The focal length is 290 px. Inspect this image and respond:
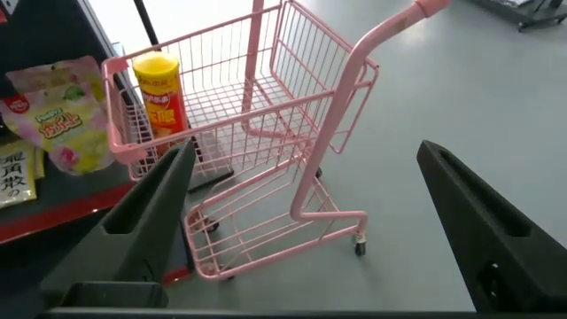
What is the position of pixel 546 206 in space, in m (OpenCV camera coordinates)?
(1.114, 0.194, 1.223)

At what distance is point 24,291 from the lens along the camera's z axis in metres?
0.860

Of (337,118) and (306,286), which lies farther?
(306,286)

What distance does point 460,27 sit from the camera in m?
2.187

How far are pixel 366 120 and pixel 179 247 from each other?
42.90 inches

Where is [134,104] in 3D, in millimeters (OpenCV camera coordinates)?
(-342, -129, 671)

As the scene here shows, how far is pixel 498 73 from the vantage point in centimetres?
181.6

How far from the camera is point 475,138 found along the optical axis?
1.472 metres

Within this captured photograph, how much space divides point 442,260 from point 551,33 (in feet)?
7.116

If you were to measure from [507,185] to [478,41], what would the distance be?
1294 mm

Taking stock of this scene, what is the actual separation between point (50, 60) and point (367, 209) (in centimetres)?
113.6

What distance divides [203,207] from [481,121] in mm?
1488

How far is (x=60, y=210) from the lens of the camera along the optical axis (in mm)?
649

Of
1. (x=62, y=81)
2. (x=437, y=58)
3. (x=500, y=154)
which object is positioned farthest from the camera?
(x=437, y=58)

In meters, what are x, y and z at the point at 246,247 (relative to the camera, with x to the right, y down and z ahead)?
(-0.132, 0.326, 1.083)

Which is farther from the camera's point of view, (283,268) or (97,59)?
(283,268)

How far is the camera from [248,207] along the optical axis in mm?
1209

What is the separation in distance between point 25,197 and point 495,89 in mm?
2182

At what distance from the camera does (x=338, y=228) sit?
1.137 metres

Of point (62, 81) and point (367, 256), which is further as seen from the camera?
point (367, 256)

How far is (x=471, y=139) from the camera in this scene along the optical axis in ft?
4.830

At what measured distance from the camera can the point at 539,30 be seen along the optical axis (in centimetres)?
214.8

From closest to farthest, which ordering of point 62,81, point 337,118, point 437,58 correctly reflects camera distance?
point 337,118
point 62,81
point 437,58
